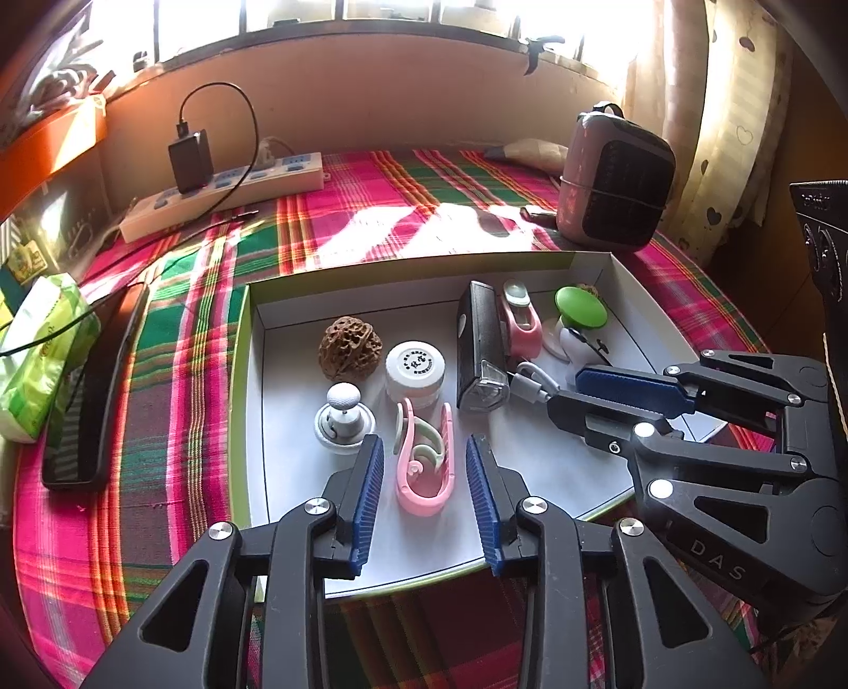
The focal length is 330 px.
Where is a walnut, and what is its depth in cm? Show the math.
Pixel: (351, 347)
Edge pixels: (320, 344), (379, 357)
Size in the image = √((379 − 320)² + (357 − 344)²) = 60 px
Actual size ≈ 2.8 cm
Depth = focal length × actual size / size in the image = 330 × 2.8 / 60 = 15.4 cm
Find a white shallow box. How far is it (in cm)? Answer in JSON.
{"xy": [281, 467], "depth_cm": 12.7}
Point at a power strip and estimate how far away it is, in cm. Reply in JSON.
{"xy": [296, 173], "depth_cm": 28.0}
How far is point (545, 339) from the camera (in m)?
0.185
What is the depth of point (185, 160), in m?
0.229
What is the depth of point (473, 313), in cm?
15.8
